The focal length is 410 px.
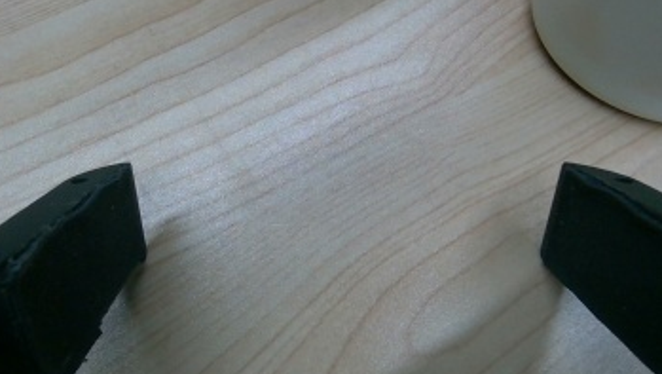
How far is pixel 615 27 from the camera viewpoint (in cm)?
10.0

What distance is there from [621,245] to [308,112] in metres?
0.075

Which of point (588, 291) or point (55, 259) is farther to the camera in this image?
point (588, 291)

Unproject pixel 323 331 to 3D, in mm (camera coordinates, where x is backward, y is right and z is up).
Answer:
(-91, -2, -32)

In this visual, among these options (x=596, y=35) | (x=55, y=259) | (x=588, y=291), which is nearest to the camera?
(x=55, y=259)

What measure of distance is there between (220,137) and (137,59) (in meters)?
0.035

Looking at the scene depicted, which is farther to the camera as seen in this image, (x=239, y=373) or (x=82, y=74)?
(x=82, y=74)

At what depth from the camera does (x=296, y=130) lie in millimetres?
109

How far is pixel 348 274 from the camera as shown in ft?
0.315

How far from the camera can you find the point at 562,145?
4.41 inches

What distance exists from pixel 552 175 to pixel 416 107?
3.9 centimetres

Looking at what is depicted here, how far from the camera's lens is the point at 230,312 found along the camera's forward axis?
0.300ft

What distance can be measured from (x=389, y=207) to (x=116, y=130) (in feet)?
0.242

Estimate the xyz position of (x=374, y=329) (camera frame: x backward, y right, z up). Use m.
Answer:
(-0.092, 0.010, -0.032)

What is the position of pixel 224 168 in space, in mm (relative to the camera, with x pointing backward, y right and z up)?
(-104, -27, 5)

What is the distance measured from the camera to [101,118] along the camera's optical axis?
107 millimetres

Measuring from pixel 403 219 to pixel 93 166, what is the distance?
79 millimetres

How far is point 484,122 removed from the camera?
0.372 feet

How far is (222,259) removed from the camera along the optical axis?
0.314ft

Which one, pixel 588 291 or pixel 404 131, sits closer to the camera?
pixel 588 291

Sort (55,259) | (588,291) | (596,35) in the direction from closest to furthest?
1. (55,259)
2. (588,291)
3. (596,35)

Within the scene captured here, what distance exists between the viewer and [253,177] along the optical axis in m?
0.104

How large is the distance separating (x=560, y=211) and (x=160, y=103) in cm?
9.9
